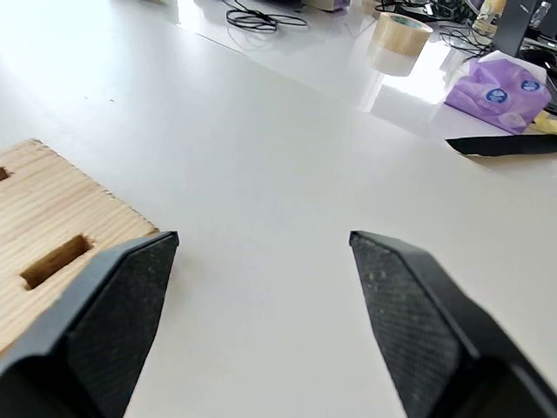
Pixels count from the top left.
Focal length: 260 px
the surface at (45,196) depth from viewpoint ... 155 millimeters.
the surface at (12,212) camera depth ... 145 millimeters.
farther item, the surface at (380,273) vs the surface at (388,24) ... The surface at (388,24).
